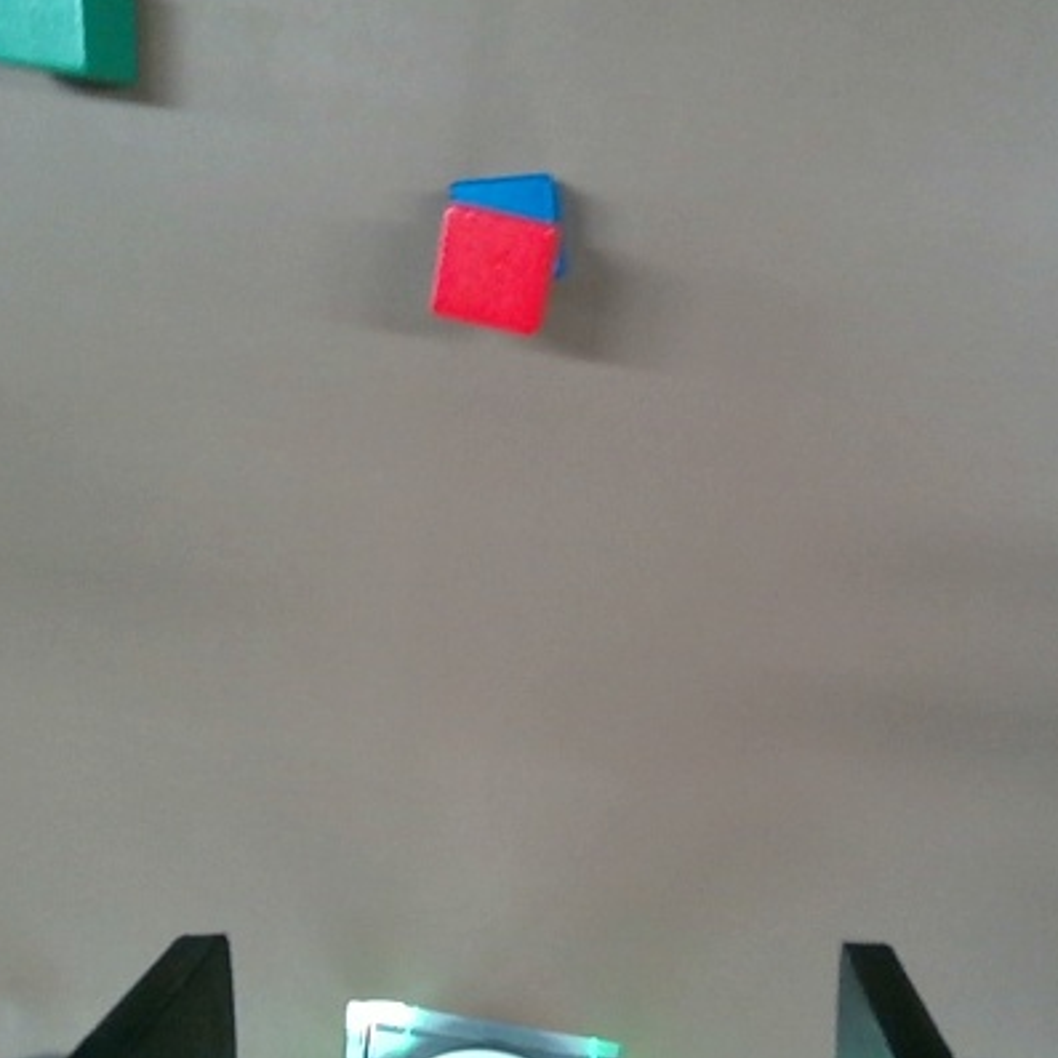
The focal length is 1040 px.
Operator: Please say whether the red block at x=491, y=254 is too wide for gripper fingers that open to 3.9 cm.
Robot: Yes.
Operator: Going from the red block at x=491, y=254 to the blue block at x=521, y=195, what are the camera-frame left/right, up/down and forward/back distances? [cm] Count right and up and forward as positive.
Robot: [1.0, 4.1, 3.6]
